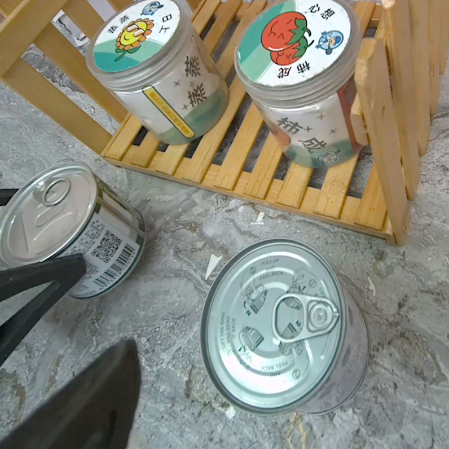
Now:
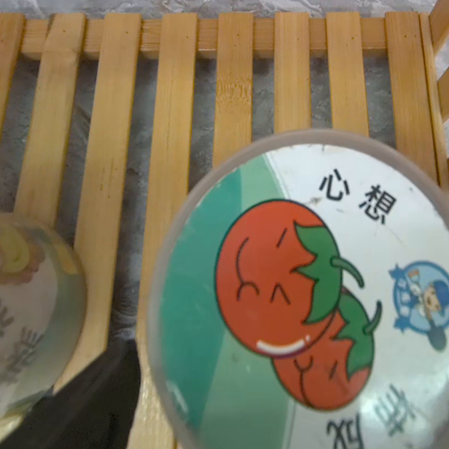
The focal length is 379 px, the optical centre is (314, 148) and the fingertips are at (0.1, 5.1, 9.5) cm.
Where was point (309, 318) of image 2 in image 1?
[288, 42]
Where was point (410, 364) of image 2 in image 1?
[315, 56]
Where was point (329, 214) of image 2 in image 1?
[308, 16]
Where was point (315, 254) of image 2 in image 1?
[298, 26]
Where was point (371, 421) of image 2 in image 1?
[294, 69]
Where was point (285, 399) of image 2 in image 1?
[270, 61]
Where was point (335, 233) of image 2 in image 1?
[308, 21]
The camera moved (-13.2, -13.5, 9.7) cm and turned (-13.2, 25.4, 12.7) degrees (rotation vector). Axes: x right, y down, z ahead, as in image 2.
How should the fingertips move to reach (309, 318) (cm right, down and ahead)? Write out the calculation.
In image 1: (288, 42)
Lens distortion: small, but non-square pixels can throw off triangulation
Depth by eye ~ 9.2 cm
Right of the camera ~ -0.1 cm
Down from the camera ~ 3.9 cm
From the fingertips = (right, down, depth) - fingertips = (-0.1, 3.9, 9.2) - (0.1, 5.1, 9.5) = (-0.2, -1.2, -0.3) cm
If I closed now, would that point be between the fingertips? maybe
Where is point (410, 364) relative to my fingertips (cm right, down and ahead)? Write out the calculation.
In image 1: (315, 56)
Lens distortion: small, but non-square pixels can throw off triangulation
Depth by eye ~ 9.0 cm
Right of the camera ~ 2.3 cm
Down from the camera ~ 4.8 cm
From the fingertips = (right, down, depth) - fingertips = (2.3, 4.8, 9.0) - (0.1, 5.1, 9.5) = (2.2, -0.3, -0.5) cm
If I closed now, would that point be between the fingertips? maybe
